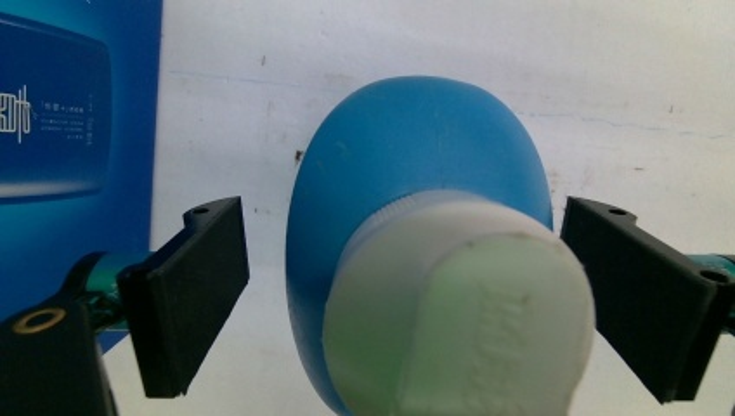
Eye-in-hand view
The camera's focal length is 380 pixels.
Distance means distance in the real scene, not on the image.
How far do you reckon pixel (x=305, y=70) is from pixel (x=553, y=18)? Somewhere around 0.146 m.
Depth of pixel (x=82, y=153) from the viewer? It's roughly 0.160 m from the lens.
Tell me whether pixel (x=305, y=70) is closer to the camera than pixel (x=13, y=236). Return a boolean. false
